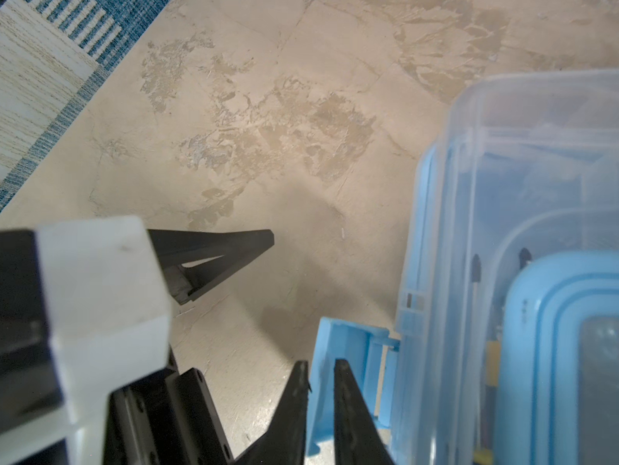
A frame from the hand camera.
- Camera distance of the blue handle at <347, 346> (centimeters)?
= 12.2
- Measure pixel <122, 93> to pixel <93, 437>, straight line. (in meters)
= 0.462
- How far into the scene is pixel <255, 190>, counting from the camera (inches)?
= 10.9
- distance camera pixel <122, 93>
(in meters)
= 0.399
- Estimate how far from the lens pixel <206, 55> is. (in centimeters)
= 36.0
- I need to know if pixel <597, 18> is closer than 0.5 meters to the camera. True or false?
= true
